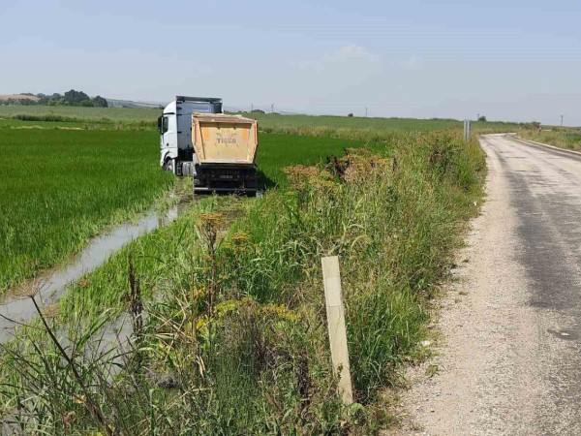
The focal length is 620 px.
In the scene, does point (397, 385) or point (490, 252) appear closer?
point (397, 385)

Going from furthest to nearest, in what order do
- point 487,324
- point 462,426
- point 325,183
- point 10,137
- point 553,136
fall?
point 553,136
point 10,137
point 325,183
point 487,324
point 462,426

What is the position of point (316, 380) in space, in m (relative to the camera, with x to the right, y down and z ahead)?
(0.18, 1.15, 4.38)

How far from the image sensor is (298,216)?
760 cm

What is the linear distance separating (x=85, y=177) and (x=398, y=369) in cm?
1591

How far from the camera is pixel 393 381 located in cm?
504

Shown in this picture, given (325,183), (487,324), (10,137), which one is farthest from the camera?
(10,137)

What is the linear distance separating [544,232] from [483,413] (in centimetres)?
756

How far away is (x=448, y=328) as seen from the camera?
6.27 m

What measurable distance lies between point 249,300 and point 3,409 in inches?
71.6

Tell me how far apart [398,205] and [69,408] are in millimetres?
6069

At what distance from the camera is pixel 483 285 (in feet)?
25.7

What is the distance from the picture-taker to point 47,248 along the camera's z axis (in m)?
10.1

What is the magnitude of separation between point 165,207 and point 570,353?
39.3ft

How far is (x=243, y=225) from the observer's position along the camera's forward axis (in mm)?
11478

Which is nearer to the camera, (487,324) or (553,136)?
(487,324)

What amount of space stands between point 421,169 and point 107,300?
8042 millimetres

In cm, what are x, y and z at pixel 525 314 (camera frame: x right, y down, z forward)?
(256, 105, 664)

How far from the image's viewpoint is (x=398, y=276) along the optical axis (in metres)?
7.15

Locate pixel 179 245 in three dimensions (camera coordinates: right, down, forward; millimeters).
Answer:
(-1449, 362, 8182)

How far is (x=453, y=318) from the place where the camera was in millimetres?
6594

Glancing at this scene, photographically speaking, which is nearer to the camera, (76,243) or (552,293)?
(552,293)

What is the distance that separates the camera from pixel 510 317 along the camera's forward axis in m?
6.56
